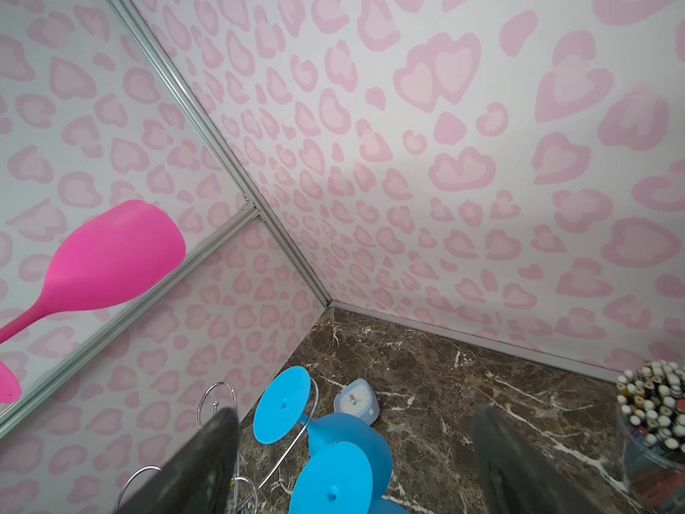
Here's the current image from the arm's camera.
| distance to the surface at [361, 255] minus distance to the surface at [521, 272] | 26.5 cm. |
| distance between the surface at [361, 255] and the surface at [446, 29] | 47.6 cm. |
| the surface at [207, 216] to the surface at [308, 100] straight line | 42.9 cm. |
